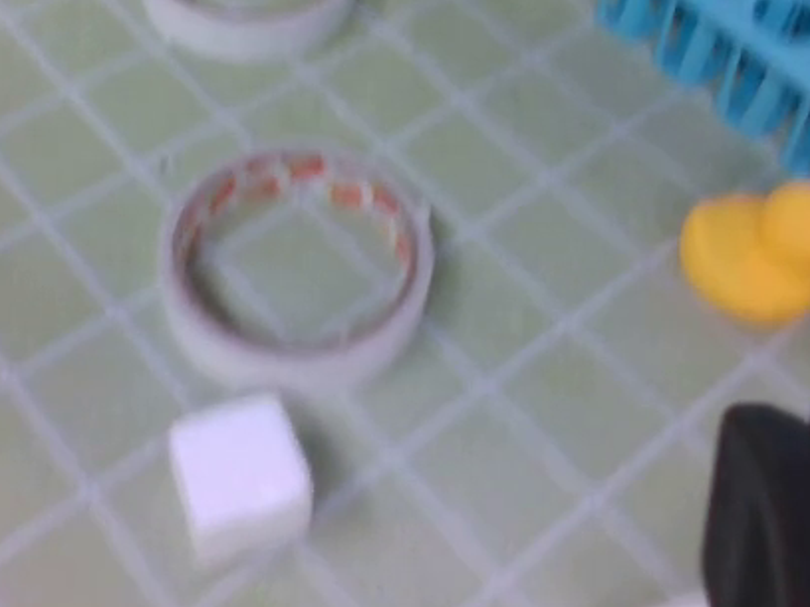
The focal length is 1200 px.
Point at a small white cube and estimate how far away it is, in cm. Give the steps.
Pixel: (239, 469)
Edges: (218, 406), (264, 548)
Size in pixels = sqrt((264 - 218)^2 + (548 - 406)^2) = 149 px
True size ≈ 4.5 cm
Distance = focal length * true size / size in pixels = 1200 * 4.5 / 149 = 36.2 cm
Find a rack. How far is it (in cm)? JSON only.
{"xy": [765, 4], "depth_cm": 48.9}
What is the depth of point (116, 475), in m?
0.39
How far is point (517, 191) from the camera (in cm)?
47.5
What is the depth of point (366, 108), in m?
0.50
